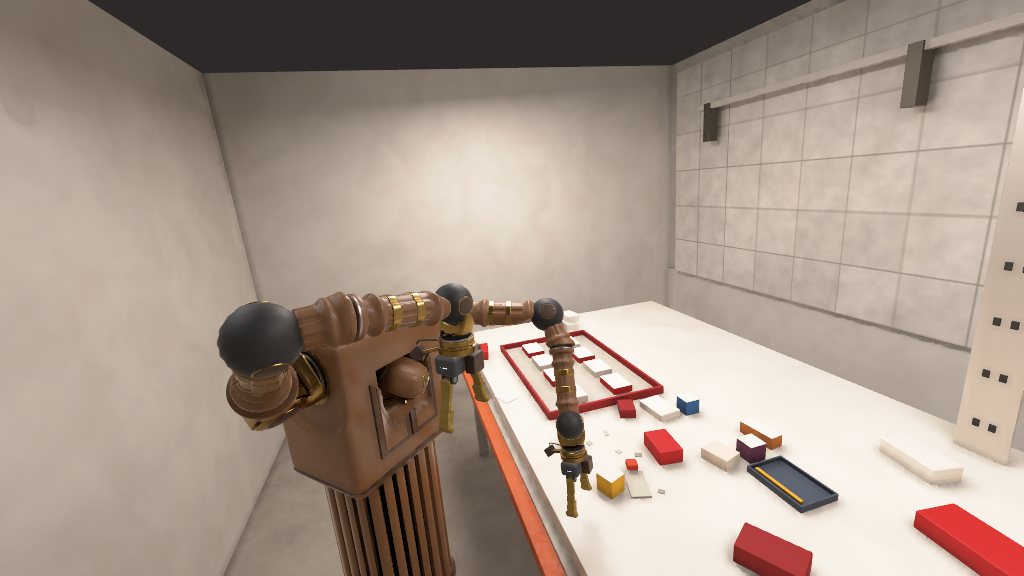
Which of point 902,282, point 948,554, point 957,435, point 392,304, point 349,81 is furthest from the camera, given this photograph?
point 349,81

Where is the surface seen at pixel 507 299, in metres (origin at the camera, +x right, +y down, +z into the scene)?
(-0.040, 0.102, 3.646)

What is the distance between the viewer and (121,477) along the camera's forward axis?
1.49 meters

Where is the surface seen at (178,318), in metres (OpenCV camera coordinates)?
(-1.628, 0.149, 2.011)

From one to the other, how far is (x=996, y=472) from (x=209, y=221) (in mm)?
3606

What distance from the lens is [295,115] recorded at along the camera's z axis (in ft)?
9.56

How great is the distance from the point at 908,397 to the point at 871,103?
5.123 ft

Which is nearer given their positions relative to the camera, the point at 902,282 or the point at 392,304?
the point at 392,304

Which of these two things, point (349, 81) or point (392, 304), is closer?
point (392, 304)

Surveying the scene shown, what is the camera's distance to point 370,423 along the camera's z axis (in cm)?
86.8

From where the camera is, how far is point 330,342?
1.778 ft

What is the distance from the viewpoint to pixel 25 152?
4.261ft

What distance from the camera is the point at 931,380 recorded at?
208.8cm

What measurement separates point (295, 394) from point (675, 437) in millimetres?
1253

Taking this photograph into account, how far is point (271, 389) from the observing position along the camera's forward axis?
62.4cm

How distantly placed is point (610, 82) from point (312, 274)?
2894mm

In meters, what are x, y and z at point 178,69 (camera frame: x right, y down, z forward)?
(-1.947, -1.275, 2.404)

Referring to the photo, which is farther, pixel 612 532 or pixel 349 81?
pixel 349 81

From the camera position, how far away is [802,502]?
1.11 metres

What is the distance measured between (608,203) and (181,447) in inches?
132.00

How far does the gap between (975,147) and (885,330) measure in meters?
0.97

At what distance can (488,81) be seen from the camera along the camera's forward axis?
3218 millimetres

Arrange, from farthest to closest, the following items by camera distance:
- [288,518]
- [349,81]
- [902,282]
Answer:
[349,81], [288,518], [902,282]
